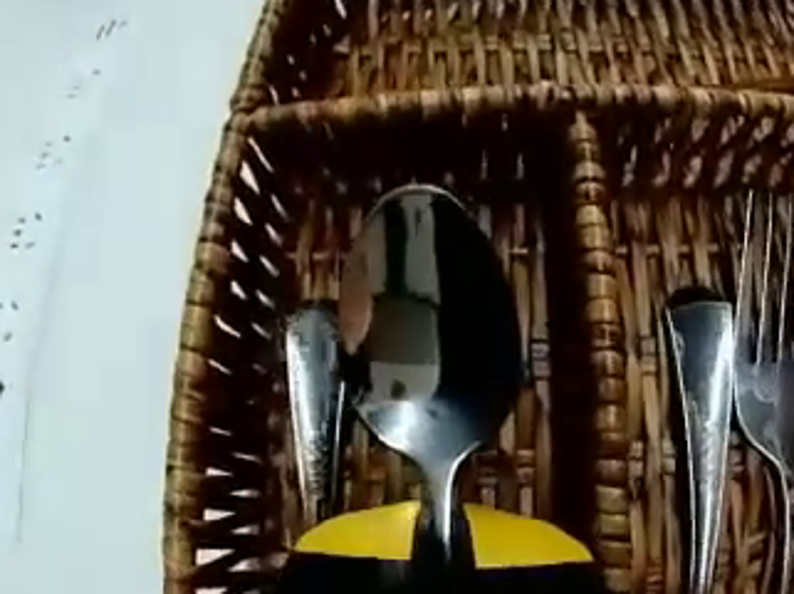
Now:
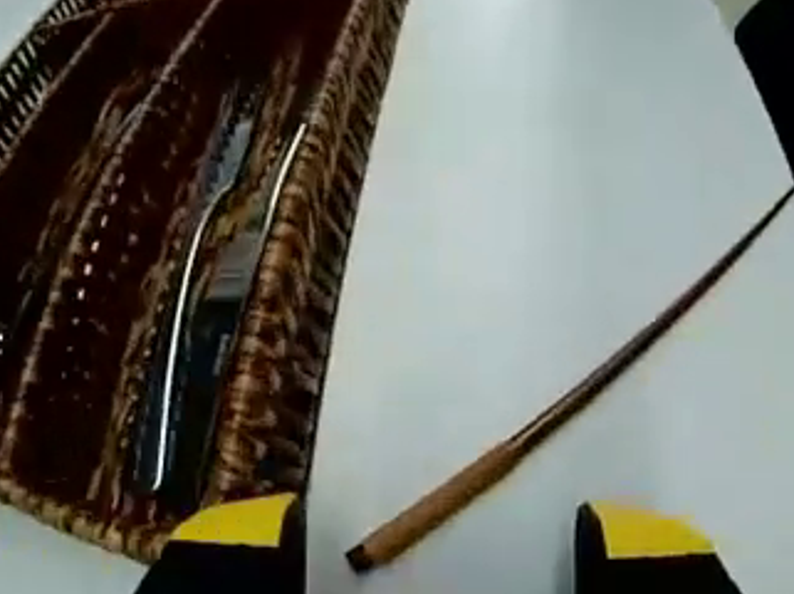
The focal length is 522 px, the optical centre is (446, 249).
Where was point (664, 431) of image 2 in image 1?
out of view
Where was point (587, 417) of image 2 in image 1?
out of view
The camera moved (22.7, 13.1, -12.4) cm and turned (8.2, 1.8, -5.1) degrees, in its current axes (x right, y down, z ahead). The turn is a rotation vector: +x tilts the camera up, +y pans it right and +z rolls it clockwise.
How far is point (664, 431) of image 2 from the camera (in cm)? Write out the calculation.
Same point in image 1: out of view, so can't triangulate
Depth by eye: about 15.3 cm
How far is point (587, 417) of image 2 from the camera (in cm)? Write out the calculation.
Same point in image 1: out of view, so can't triangulate
Depth by eye: about 15.8 cm
